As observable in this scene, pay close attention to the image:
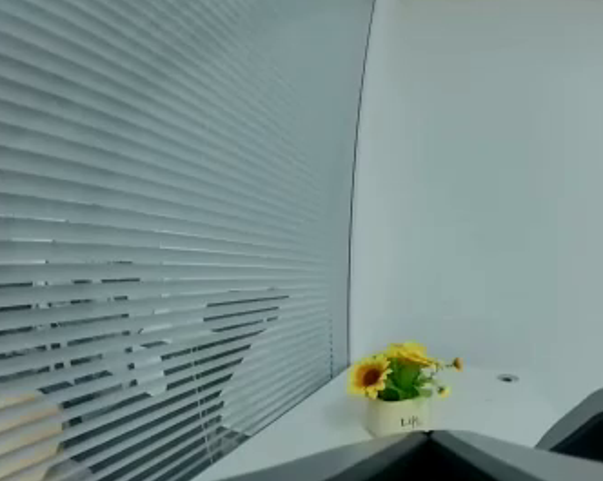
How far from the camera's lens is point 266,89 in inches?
22.54

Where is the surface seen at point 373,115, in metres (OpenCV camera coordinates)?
(0.217, -0.434, 0.899)

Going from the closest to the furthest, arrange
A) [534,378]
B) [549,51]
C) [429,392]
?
[429,392] → [534,378] → [549,51]

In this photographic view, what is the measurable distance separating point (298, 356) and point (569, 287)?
2.574ft

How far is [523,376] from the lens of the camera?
1.786 ft

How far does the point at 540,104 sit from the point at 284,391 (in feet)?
3.669

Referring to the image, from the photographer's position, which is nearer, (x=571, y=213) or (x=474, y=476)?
(x=474, y=476)

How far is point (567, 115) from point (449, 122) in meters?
0.400

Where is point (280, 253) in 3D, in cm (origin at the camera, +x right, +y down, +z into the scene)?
(-4.5, 2.7, 61.5)

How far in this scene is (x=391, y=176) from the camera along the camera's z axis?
0.834m

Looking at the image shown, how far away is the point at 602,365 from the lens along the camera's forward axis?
0.419 meters

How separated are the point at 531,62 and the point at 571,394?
45.10 inches

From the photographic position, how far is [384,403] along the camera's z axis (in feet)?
1.336

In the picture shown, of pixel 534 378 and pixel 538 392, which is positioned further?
pixel 534 378

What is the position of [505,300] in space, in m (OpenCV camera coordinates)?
(0.564, 0.161, 0.610)

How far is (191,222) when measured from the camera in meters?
0.451

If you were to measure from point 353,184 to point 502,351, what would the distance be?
70.5 cm

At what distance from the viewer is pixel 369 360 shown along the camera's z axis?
44.2 centimetres

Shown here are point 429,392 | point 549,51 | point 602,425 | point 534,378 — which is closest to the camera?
point 602,425

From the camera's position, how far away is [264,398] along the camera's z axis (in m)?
0.534

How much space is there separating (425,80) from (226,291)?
0.890m

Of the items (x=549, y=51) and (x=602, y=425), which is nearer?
(x=602, y=425)

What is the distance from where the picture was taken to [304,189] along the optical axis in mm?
687
